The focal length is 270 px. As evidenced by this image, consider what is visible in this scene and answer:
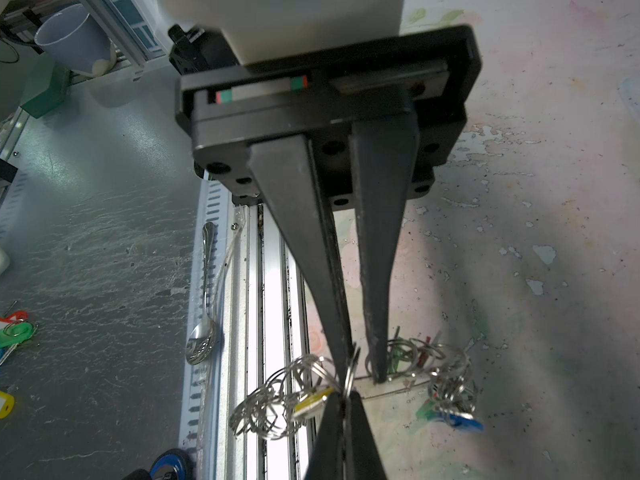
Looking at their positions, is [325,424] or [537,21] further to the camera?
[537,21]

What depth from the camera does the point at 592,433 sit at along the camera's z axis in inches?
7.43

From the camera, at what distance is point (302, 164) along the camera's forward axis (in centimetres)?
7.7

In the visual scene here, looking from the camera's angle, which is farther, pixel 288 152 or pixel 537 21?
pixel 537 21

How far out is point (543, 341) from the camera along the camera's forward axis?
0.727 ft

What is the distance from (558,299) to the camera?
9.12 inches

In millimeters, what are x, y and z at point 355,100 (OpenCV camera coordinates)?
(10, -37, 77)

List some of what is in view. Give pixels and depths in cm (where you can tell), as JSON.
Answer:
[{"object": "blue tag", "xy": [463, 423]}, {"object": "spoon", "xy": [201, 345], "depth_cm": 28.6}, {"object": "yellow tag", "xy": [312, 404]}]

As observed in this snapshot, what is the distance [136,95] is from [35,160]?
203mm

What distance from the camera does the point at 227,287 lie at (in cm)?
32.4

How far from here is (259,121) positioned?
0.257 ft

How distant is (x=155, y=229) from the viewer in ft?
1.277

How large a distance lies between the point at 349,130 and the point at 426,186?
1.93 inches

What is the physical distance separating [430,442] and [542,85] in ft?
1.352

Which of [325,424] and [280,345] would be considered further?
[280,345]

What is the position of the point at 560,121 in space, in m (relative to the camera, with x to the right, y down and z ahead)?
(0.286, -0.133, 0.306)

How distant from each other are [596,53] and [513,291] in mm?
335

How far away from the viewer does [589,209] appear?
257 millimetres
